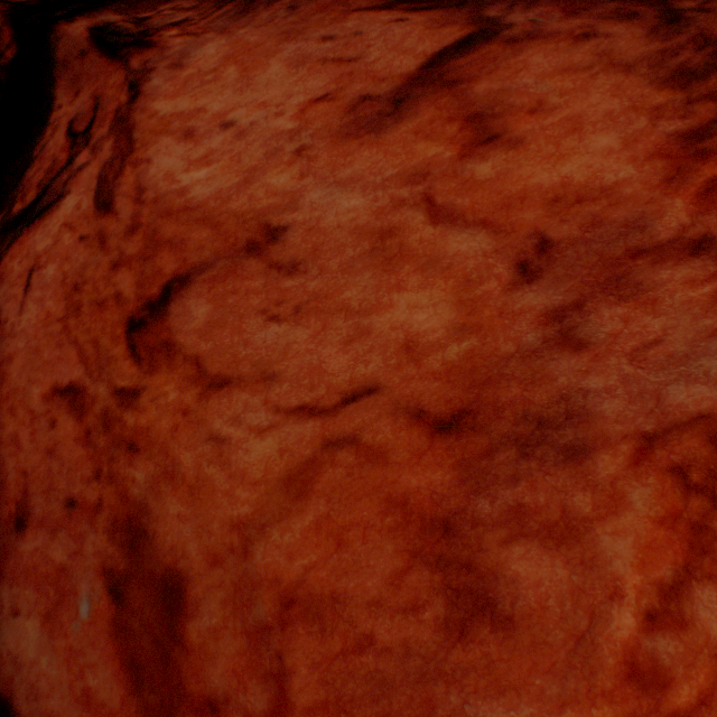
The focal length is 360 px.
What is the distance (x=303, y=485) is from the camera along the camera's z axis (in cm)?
192

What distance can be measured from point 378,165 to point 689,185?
5.97ft

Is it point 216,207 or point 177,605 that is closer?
point 177,605

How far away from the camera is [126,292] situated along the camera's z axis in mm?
2871

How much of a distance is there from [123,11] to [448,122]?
4539 millimetres

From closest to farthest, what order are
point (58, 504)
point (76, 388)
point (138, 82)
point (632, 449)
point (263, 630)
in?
1. point (632, 449)
2. point (263, 630)
3. point (58, 504)
4. point (76, 388)
5. point (138, 82)

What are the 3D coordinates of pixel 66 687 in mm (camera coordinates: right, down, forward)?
(-1747, 1969, 2146)

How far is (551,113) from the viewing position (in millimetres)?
2336

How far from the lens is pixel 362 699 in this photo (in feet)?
5.11

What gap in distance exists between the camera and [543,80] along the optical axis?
2.44 m

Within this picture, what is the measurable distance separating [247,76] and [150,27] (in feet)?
6.35

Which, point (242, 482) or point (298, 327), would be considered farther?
point (298, 327)

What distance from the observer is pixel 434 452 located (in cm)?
182

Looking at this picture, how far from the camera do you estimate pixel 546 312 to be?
1923 millimetres

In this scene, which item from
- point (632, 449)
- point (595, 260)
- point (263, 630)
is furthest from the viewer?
point (595, 260)

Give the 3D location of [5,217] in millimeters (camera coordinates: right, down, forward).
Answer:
(-4248, -1690, 4309)

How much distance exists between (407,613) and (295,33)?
4558 mm

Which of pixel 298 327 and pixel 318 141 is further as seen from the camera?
pixel 318 141

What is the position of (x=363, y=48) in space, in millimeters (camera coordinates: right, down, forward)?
(42, -2589, 2996)

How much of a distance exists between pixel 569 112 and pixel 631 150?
1.56 ft

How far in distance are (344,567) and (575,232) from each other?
2181 mm

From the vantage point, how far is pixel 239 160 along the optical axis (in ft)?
9.51

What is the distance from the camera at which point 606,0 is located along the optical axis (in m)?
2.61
